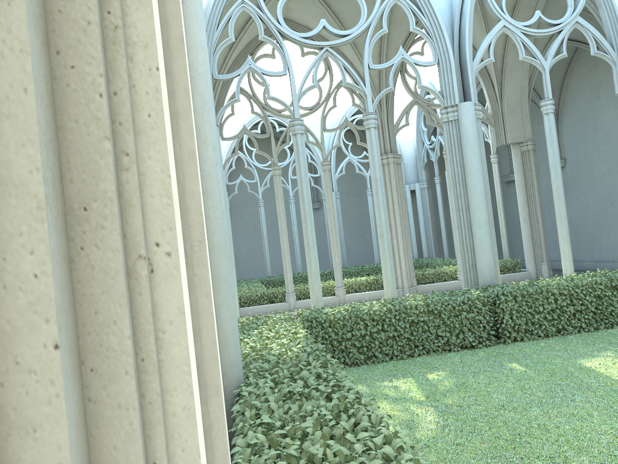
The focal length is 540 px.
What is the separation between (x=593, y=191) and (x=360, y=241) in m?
11.3

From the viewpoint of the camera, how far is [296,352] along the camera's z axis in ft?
16.9

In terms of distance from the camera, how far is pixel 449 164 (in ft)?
30.8

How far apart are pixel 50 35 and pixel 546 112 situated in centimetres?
1048

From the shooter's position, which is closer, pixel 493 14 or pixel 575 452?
pixel 575 452

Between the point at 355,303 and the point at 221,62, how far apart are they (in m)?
7.33

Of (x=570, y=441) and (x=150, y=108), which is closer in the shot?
(x=150, y=108)

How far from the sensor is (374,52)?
13.4 m

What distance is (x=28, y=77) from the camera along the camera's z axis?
0.36m

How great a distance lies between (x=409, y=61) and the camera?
9.31 m

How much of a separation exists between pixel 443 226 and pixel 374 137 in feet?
40.3

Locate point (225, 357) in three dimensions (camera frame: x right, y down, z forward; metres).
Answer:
(-0.64, 0.96, 4.10)

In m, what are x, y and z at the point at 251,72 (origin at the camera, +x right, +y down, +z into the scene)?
(-1.46, -4.06, 13.66)

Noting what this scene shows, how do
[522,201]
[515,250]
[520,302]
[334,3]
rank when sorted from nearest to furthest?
[520,302] < [334,3] < [522,201] < [515,250]

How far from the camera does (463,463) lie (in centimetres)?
419

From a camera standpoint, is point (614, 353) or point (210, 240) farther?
point (614, 353)

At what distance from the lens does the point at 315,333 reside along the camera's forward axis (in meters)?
7.81

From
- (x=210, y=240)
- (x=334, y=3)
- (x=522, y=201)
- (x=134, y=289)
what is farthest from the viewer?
(x=522, y=201)

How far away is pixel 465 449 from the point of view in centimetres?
445

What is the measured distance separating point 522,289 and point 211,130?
607cm

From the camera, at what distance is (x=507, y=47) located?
13861mm

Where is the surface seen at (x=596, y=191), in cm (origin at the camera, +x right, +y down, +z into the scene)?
(968, -137, 1802)

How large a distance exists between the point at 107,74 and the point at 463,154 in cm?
935
